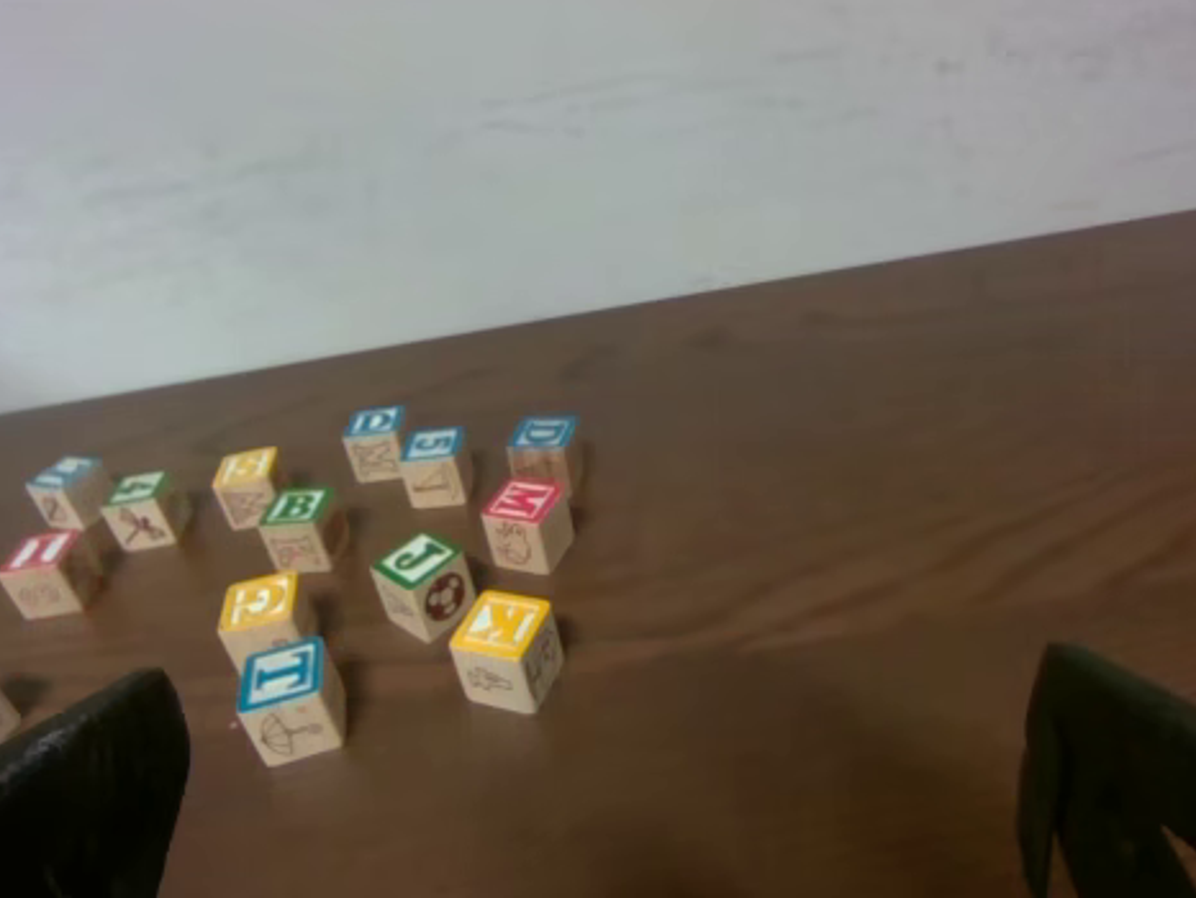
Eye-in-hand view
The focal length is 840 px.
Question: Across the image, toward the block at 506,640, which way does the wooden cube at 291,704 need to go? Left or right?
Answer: right

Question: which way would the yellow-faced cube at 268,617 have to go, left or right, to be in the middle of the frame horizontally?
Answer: right

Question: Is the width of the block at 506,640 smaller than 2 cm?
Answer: no

